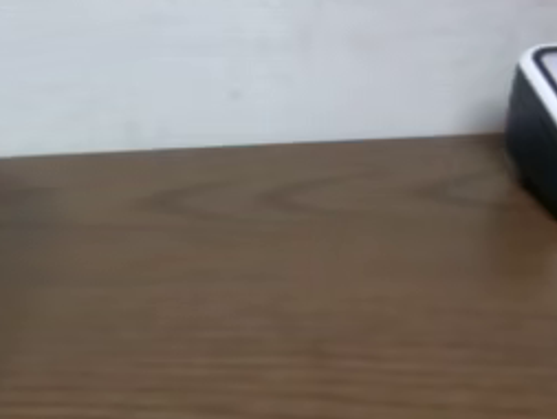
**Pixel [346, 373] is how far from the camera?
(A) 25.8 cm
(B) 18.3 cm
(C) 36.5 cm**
C

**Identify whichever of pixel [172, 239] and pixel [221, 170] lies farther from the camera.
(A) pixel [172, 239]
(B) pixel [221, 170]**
B

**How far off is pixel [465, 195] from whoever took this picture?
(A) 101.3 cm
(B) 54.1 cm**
B

